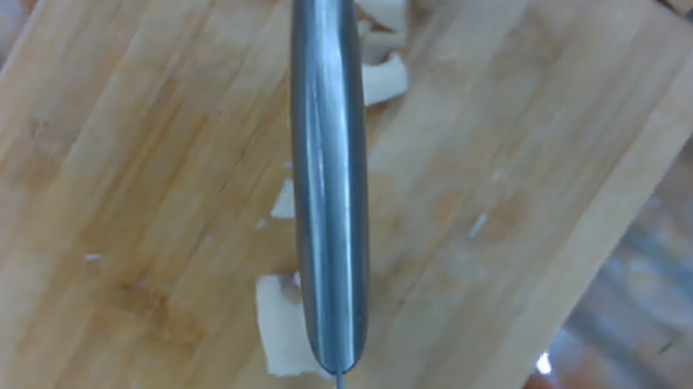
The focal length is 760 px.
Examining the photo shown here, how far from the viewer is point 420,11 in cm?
28.9

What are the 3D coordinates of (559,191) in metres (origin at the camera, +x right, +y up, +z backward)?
(0.082, 0.001, -0.294)

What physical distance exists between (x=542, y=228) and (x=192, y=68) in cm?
14.8

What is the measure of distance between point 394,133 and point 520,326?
0.090 m

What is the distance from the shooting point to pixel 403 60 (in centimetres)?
29.1

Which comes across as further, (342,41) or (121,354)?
(121,354)

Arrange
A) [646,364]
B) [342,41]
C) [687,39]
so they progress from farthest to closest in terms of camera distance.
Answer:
[646,364], [687,39], [342,41]

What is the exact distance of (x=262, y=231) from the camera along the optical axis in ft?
0.986

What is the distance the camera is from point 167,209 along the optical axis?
302 mm

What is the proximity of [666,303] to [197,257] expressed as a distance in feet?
0.626

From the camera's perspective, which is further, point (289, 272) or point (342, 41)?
point (289, 272)

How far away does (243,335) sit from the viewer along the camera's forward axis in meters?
0.304

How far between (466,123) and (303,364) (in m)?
0.113

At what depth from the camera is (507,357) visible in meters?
0.299

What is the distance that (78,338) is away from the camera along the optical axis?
0.307m

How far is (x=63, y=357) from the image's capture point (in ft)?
1.011

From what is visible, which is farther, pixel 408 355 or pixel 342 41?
pixel 408 355

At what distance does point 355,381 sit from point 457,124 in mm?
109

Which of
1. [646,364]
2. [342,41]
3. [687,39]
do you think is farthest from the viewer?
[646,364]

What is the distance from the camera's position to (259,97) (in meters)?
0.297

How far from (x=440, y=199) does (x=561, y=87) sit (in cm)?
6.1

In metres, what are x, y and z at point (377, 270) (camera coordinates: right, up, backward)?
(0.012, -0.030, -0.299)

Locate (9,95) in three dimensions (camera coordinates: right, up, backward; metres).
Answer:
(-0.131, 0.038, -0.302)
